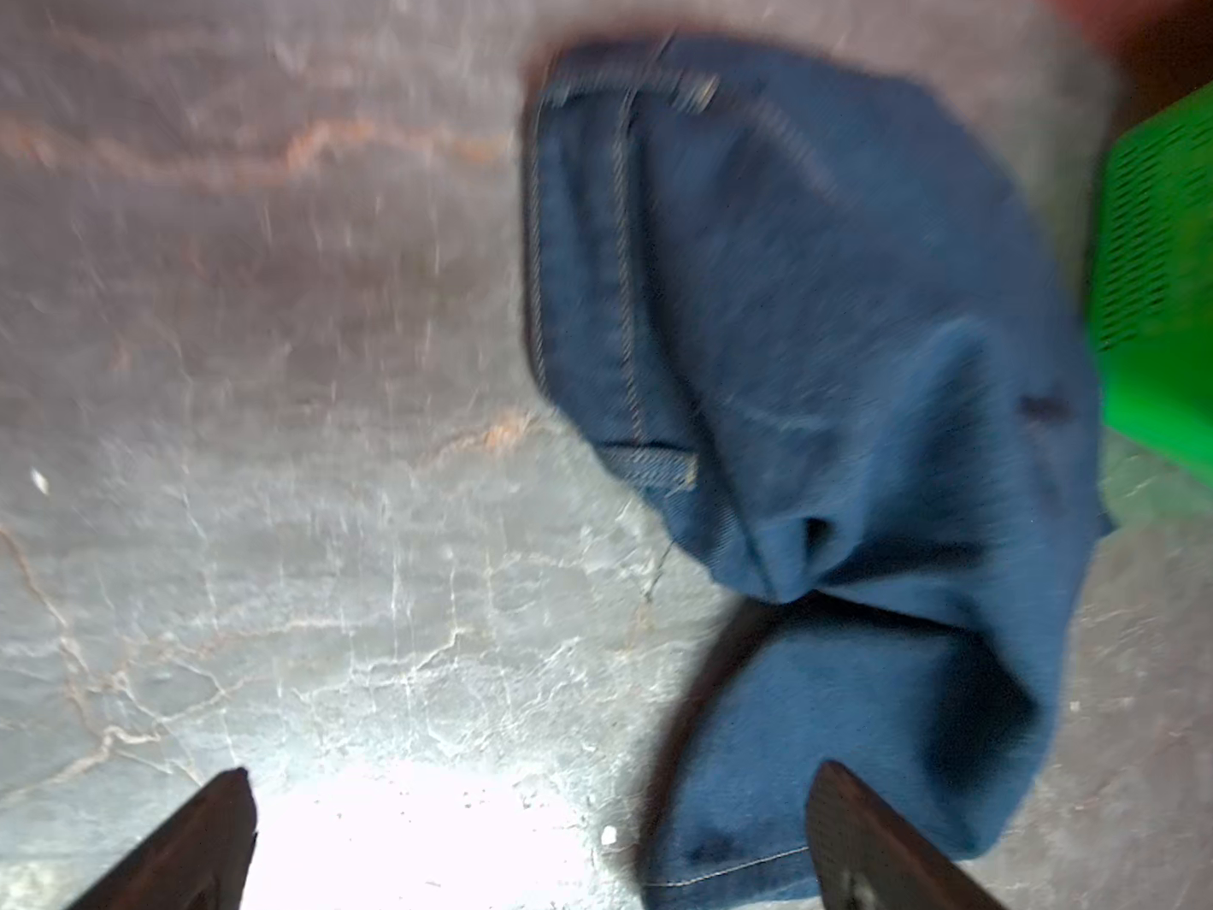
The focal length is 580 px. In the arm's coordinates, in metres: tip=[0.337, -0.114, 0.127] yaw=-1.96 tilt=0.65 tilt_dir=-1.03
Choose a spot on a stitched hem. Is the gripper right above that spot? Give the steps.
Stitched hem: pixel (755, 863)
Going straight down, the gripper lands at: (384, 637)
Error right in the image ≈ 0.156 m
Error up in the image ≈ -0.104 m
Image right, in the arm's axes = (cos(yaw), sin(yaw)) = (cos(-1.96), sin(-1.96)) = (-0.379, -0.925)
Image up, in the arm's axes = (-sin(yaw), cos(yaw)) = (0.925, -0.379)
Move = error right * image right + error up * image up = 0.156 * (-0.379, -0.925) + (-0.104) * (0.925, -0.379) = (-0.155, -0.105) m
Target = tip + move = (0.337, -0.114) + (-0.155, -0.105) = (0.182, -0.219) m
Distance to move = sqrt((-0.155)^2 + (-0.105)^2) = 0.187 m
Lined up (within 0.02 m)? 0.187 >= 0.02, so no
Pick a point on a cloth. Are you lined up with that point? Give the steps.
Cloth: pixel (806, 328)
Going straight down, the gripper lands at: (384, 637)
Error right in the image ≈ 0.113 m
Error up in the image ≈ 0.094 m
Image right, in the arm's axes = (cos(yaw), sin(yaw)) = (cos(-1.96), sin(-1.96)) = (-0.379, -0.925)
Image up, in the arm's axes = (-sin(yaw), cos(yaw)) = (0.925, -0.379)
Move = error right * image right + error up * image up = 0.113 * (-0.379, -0.925) + 0.094 * (0.925, -0.379) = (0.044, -0.140) m
Target = tip + move = (0.337, -0.114) + (0.044, -0.140) = (0.381, -0.254) m
Distance to move = sqrt(0.044^2 + (-0.140)^2) = 0.147 m
Lined up (within 0.02 m)? 0.147 >= 0.02, so no
